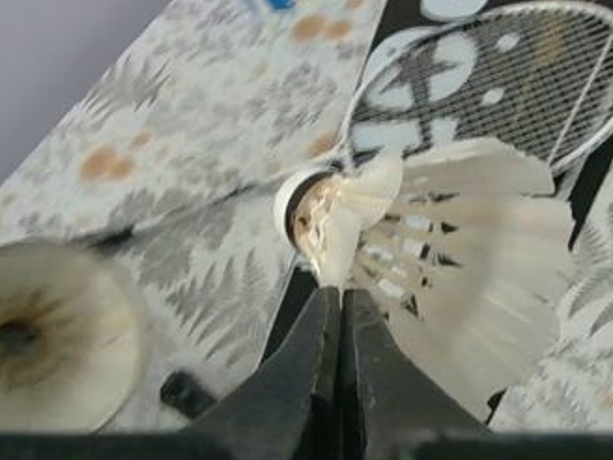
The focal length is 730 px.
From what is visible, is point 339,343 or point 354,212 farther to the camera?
point 354,212

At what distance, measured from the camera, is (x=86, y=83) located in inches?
36.81

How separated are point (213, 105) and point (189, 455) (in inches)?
29.05

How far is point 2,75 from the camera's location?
861 mm

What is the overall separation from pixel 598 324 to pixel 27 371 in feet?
1.112

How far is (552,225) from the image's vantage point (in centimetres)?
19.0

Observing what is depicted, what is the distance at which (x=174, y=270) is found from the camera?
25.38 inches

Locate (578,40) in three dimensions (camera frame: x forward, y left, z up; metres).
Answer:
(0.562, -0.215, 0.150)

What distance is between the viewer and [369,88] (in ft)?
2.110

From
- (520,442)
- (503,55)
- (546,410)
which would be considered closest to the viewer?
(520,442)

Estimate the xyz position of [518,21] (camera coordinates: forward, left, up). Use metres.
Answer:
(0.604, -0.179, 0.176)

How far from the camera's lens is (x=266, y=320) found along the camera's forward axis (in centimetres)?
56.9

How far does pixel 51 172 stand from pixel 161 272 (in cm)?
24.5

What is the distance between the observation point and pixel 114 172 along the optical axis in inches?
30.02

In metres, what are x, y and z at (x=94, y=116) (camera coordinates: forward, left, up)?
(0.843, 0.240, 0.129)

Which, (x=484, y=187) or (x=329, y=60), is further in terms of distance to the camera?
(x=329, y=60)

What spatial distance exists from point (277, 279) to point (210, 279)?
0.066 m

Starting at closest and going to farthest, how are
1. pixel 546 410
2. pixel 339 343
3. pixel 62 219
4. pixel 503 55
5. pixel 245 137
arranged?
pixel 339 343 < pixel 546 410 < pixel 503 55 < pixel 245 137 < pixel 62 219

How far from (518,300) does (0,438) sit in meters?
0.170

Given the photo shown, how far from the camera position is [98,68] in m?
0.939

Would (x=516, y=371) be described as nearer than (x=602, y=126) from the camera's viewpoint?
Yes

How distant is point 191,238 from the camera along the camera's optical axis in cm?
65.8

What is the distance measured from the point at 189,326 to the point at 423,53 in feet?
1.010
